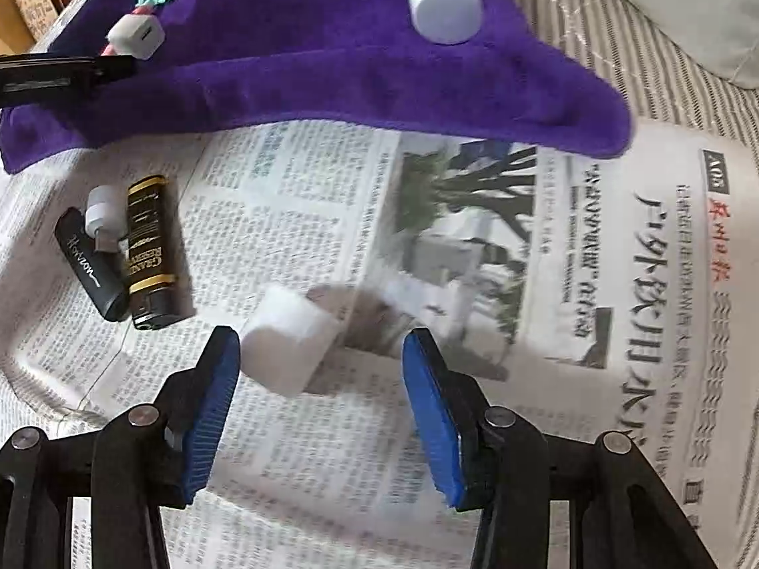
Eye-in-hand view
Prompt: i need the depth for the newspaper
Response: 137 millimeters.

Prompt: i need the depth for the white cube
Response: 122 millimeters.

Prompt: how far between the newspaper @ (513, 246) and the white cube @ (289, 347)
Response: 86 millimeters.

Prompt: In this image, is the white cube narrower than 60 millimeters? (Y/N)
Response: Y.

